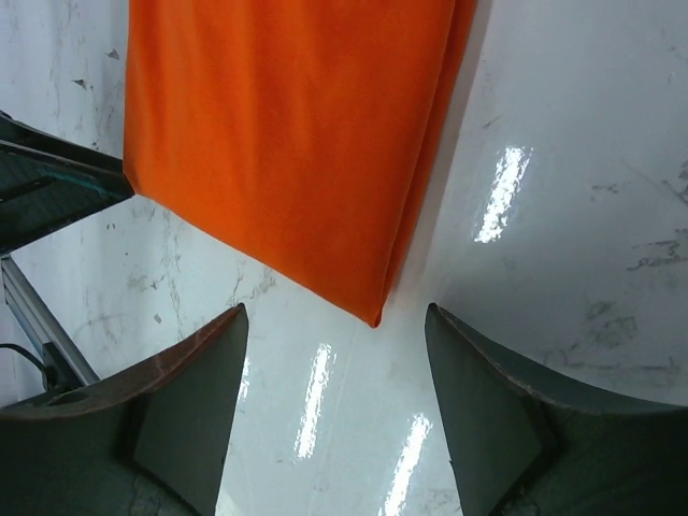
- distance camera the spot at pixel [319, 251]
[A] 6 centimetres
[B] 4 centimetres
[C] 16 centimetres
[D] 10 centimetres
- C
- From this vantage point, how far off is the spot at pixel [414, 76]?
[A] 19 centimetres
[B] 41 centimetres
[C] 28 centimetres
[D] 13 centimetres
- D
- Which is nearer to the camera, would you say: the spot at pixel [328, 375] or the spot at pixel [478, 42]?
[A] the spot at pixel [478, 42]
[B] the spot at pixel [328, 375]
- A
